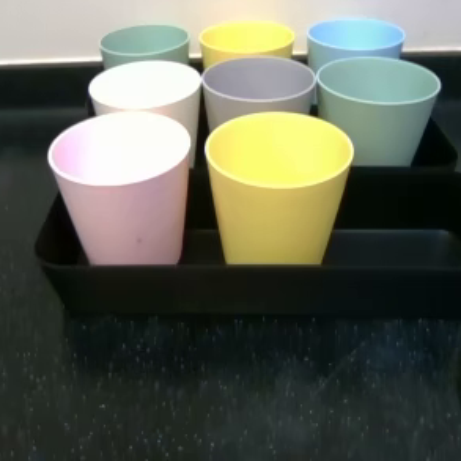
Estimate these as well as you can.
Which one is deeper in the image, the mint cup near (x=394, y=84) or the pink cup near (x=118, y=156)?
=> mint cup
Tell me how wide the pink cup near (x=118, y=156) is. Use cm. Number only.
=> 6.3
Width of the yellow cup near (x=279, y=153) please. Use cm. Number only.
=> 6.1
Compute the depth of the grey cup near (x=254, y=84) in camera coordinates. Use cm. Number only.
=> 35.8
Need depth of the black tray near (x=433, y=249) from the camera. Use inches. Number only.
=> 12.3
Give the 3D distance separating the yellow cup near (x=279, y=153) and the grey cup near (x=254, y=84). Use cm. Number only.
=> 8.9
